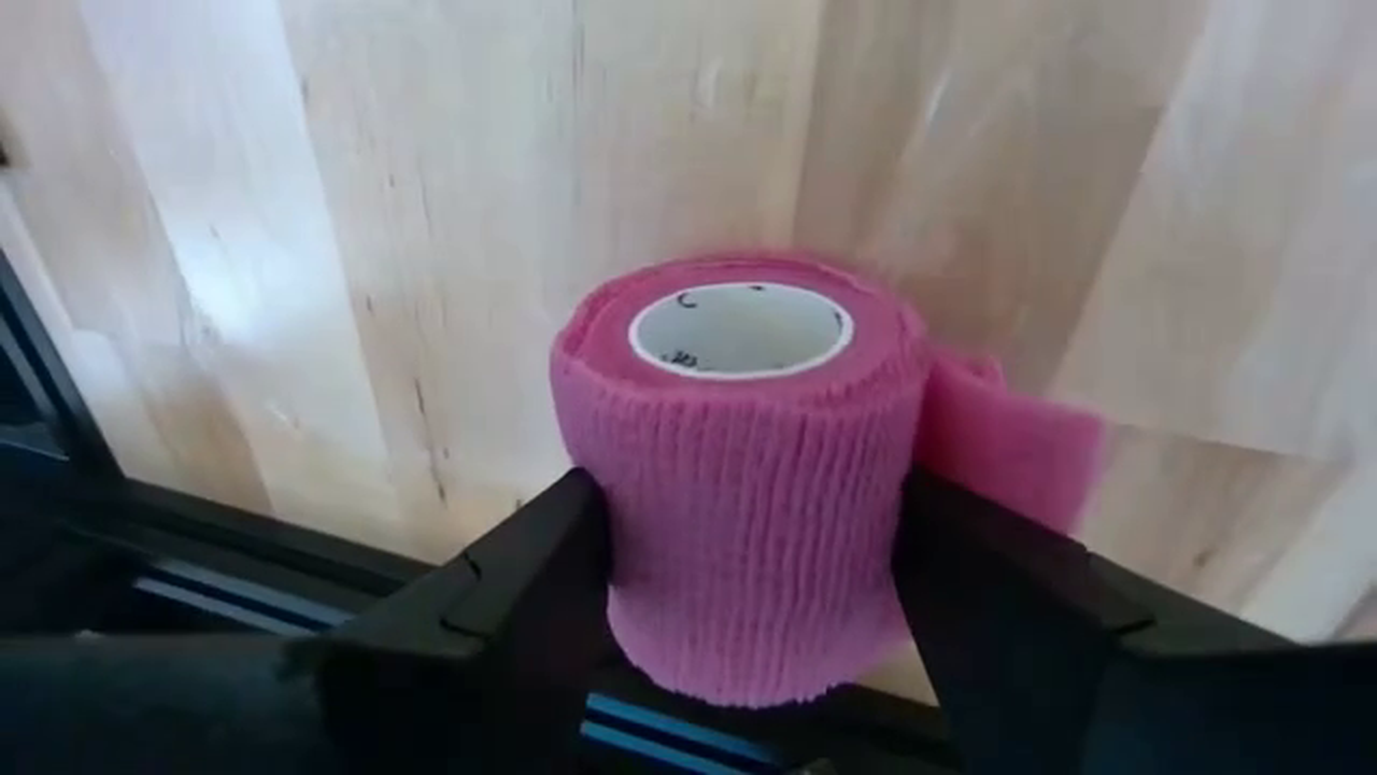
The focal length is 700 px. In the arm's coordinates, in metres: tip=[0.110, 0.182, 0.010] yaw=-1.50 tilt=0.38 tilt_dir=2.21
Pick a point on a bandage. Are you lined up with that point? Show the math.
Bandage: pixel (741, 506)
Going straight down, the gripper lands at: (751, 503)
Gap right in the picture ~ 0.002 m
Gap up in the picture ~ 0.014 m
Picture right, in the arm's axes = (cos(yaw), sin(yaw)) = (cos(-1.50), sin(-1.50)) = (0.071, -0.997)
Picture up, in the arm's axes = (-sin(yaw), cos(yaw)) = (0.997, 0.071)
Move = gap right * picture right + gap up * picture up = 0.002 * (0.071, -0.997) + 0.014 * (0.997, 0.071) = (0.014, -0.001) m
Target = tip + move = (0.110, 0.182) + (0.014, -0.001) = (0.124, 0.181) m
Length of the move = sqrt(0.014**2 + (-0.001)**2) = 0.014 m
Lined up (within 0.02 m)? 0.014 < 0.02, so yes
